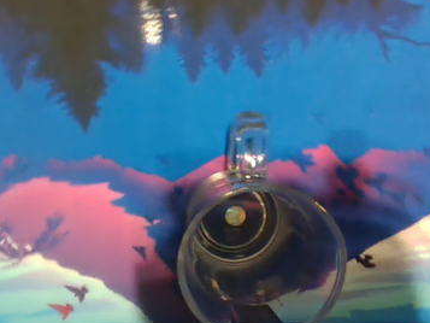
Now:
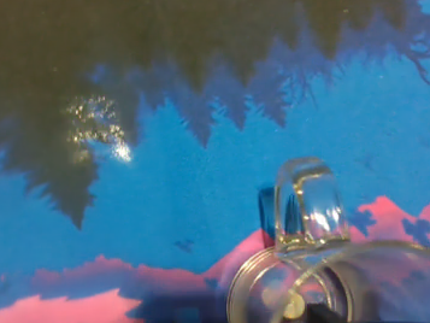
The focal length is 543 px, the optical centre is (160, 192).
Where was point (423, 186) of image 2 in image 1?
[361, 142]
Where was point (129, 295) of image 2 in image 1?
[116, 189]
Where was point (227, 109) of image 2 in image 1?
[217, 55]
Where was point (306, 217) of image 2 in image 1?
[240, 157]
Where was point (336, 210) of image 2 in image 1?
[261, 155]
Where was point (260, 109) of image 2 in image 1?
[244, 59]
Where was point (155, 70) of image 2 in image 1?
[165, 13]
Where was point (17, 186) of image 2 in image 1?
[42, 91]
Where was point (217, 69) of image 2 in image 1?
[215, 20]
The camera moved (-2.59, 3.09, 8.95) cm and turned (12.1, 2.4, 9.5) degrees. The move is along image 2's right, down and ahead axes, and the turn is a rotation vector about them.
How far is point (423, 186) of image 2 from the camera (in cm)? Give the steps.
Match in image 1: (361, 142)
Lens distortion: small
Without the rotation = (361, 142) rotated by (-12.1, -2.4, -9.5) degrees = (334, 226)
Shift in x = 334 - 423 = -89 px
Pixels from centre = 334 - 160 = 174 px
Depth = (focal length · move right - pixels from centre · move ahead) / shift = (543 · (-2.59) - 174 · 8.95) / (-89) = (-1406.37 - 1557.3) / (-89) = -2963.67 / (-89) = 33.3 cm
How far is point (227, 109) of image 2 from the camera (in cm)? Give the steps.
Match in image 1: (217, 55)
Lens distortion: small
Without the rotation = (217, 55) rotated by (-12.1, -2.4, -9.5) degrees = (179, 167)
Shift in y = 167 - 109 = 58 px
Pixels from centre = 167 - 192 = -25 px
Depth = (focal length · move down - pixels from centre · move ahead) / shift = (543 · 3.09 - (-25) · 8.95) / 58 = (1677.87 - (-223.75)) / 58 = 1901.62 / 58 = 32.8 cm
